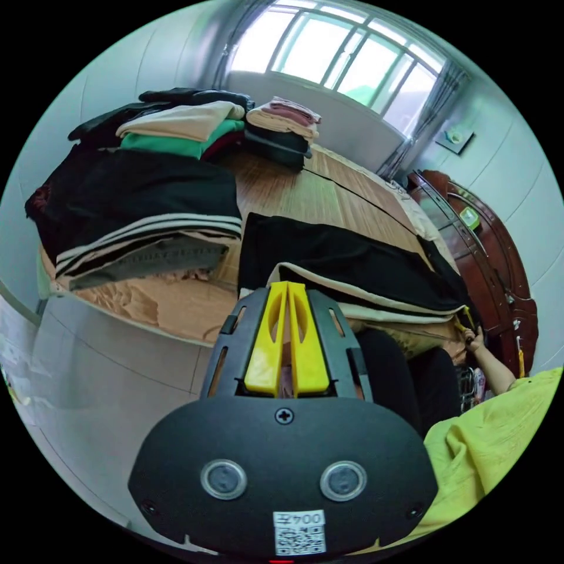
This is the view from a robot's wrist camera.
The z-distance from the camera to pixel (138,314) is 34 cm.
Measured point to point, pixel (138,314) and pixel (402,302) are 82 cm apart.
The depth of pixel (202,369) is 76 cm.
